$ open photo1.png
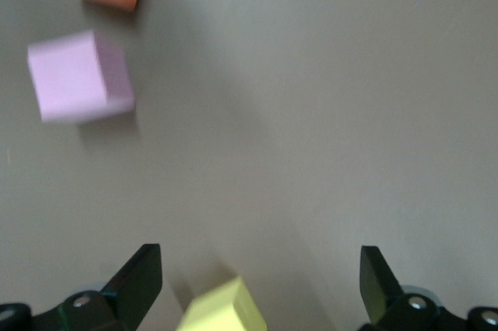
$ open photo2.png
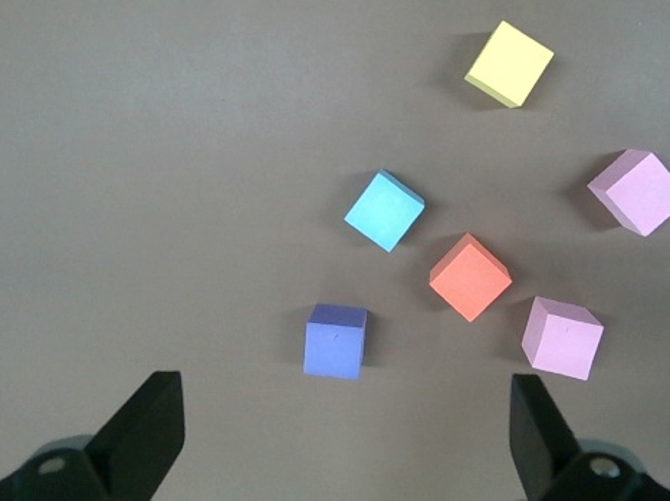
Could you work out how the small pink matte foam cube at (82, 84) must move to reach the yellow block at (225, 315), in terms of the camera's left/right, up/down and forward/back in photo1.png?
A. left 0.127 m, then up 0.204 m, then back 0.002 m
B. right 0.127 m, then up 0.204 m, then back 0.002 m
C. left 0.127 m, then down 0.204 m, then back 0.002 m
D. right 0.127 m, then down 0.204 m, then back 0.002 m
D.
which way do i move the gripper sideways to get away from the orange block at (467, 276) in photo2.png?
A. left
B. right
A.
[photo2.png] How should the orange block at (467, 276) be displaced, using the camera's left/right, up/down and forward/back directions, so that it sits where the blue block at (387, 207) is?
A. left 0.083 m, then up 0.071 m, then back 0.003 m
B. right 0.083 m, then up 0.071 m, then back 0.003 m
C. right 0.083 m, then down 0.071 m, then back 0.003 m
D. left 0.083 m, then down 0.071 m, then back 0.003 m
A.
